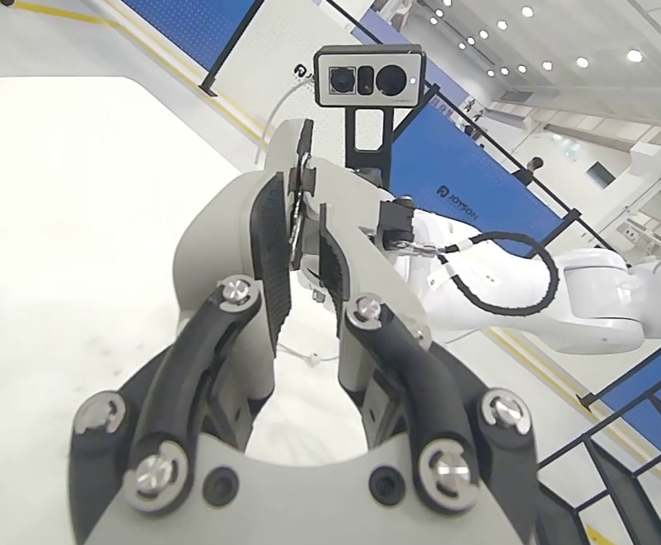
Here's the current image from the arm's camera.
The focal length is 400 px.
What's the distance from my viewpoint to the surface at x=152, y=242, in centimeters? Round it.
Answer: 42 centimeters
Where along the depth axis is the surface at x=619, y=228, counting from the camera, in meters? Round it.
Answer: 5.76 meters
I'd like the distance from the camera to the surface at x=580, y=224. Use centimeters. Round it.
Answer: 333 centimeters
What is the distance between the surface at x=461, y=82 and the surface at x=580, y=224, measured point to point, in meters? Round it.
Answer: 4.44 meters
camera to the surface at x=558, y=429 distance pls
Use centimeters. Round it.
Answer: 322 centimeters
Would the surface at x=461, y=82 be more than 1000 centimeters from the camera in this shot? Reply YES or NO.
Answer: NO
